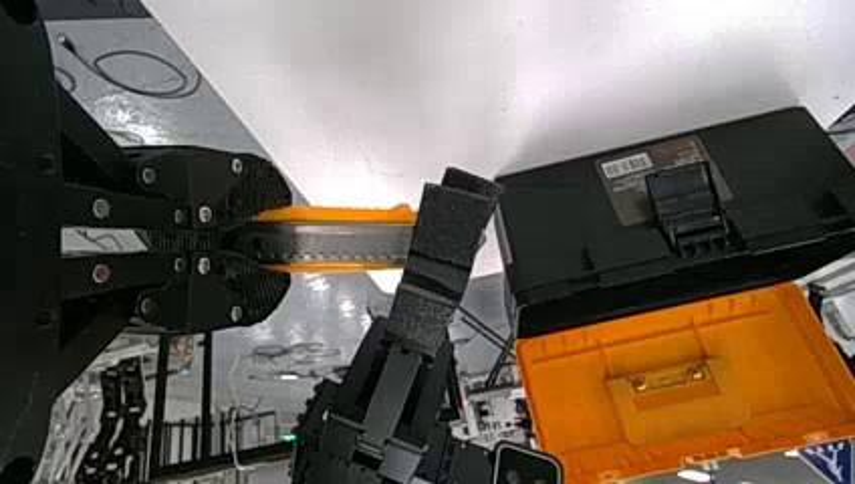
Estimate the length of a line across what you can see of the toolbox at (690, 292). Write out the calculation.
Real span ~ 36.1 cm
Edge pixels: (662, 139), (722, 456)
Span in the image = sqrt((722 - 662)**2 + (456 - 139)**2) = 323 px
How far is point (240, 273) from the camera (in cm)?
16.1
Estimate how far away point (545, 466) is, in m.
0.295
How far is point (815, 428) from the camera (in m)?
0.486
